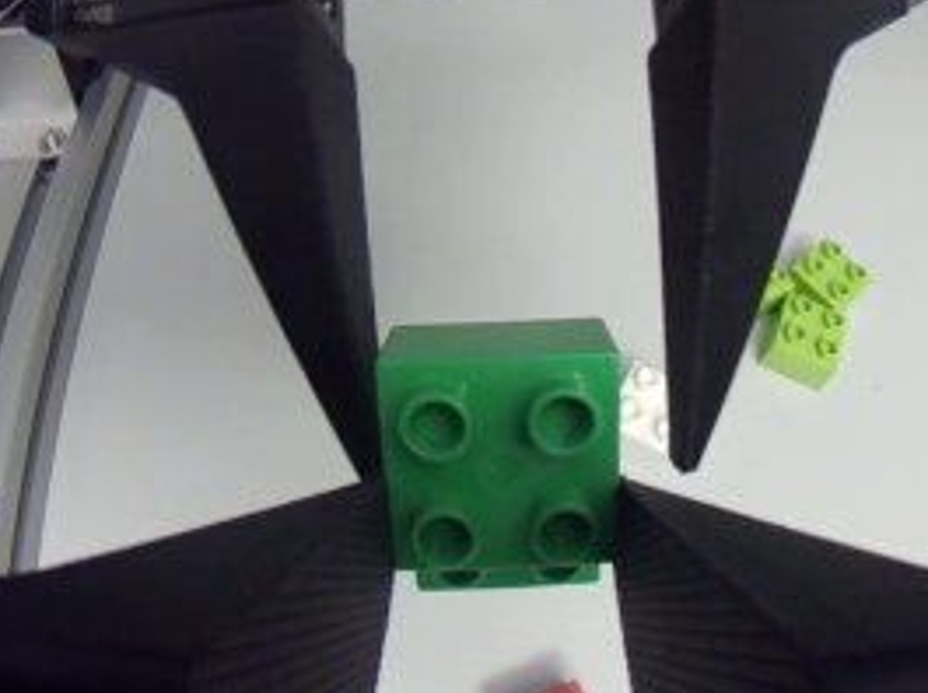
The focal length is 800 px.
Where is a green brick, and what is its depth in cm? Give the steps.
Pixel: (499, 456)
Opposite edges: (382, 459), (617, 451)
Span in the image = √((617 - 382)² + (459 - 451)²) = 235 px
True span ≈ 3.3 cm
Depth = focal length · true span / span in the image = 800 · 3.3 / 235 = 11.2 cm
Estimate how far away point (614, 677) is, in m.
0.262
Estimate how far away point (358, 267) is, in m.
0.120
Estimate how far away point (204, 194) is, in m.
0.357
